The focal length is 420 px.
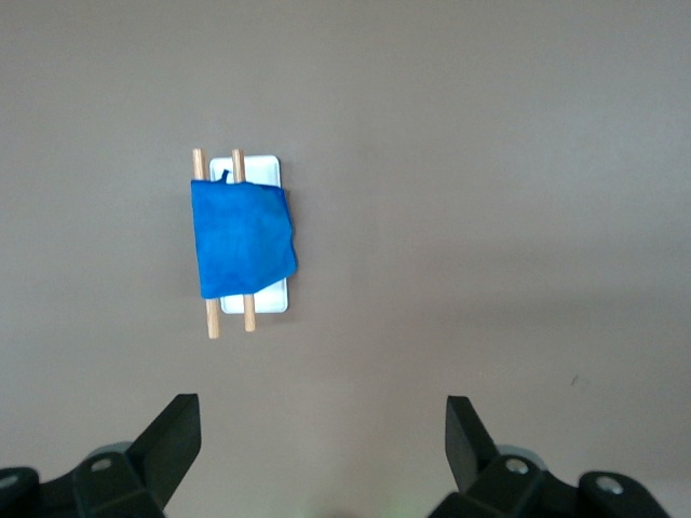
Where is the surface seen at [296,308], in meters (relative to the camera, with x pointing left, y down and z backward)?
(0.083, 0.071, -0.665)

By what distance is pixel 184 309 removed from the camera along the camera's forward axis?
0.677 meters

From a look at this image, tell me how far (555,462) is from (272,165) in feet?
2.132

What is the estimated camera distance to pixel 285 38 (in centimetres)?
61.6

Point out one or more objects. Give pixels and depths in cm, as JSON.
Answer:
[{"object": "tray", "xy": [266, 300], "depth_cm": 66.0}]

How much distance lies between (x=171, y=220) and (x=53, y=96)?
264mm

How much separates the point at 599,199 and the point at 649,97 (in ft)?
0.511

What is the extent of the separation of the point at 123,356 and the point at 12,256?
24.5 cm

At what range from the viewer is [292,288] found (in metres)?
0.662

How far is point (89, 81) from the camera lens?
641mm

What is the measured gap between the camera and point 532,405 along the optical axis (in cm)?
65.9

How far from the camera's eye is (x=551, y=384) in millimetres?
654

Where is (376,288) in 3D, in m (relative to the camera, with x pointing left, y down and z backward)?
(-0.043, 0.039, -0.653)

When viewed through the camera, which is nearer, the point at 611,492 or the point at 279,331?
the point at 611,492

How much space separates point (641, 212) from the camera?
2.015ft

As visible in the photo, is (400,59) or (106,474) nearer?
(106,474)

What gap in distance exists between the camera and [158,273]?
0.672 meters

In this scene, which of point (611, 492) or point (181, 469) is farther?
point (181, 469)
